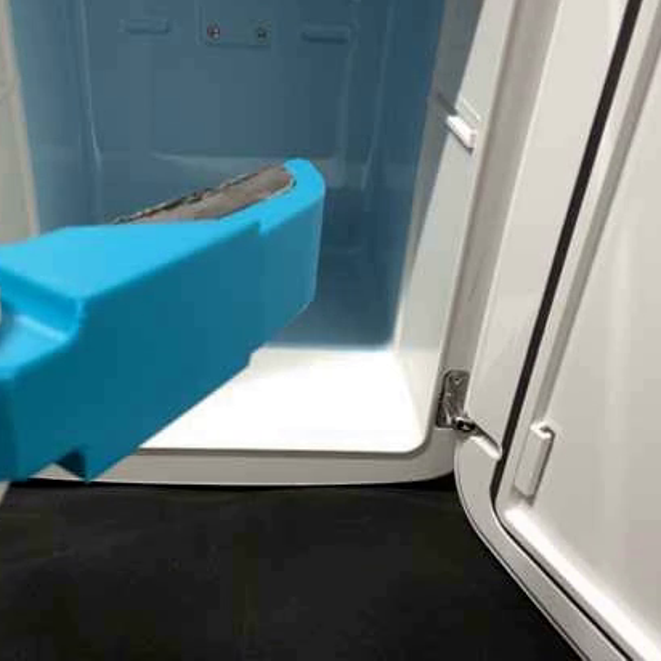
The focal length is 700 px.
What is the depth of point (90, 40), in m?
0.440
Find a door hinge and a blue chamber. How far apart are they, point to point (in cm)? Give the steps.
Door hinge: pixel (453, 416), depth ~ 32.6 cm
Blue chamber: pixel (207, 39), depth ~ 44.3 cm
Gap across the image ~ 24.9 cm
Depth gap = 44.3 - 32.6 = 11.7 cm
Total distance = sqrt(gap across the image**2 + depth gap**2) = sqrt(24.9**2 + 11.7**2) = 27.5 cm
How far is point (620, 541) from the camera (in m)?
0.260
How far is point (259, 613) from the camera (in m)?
0.301
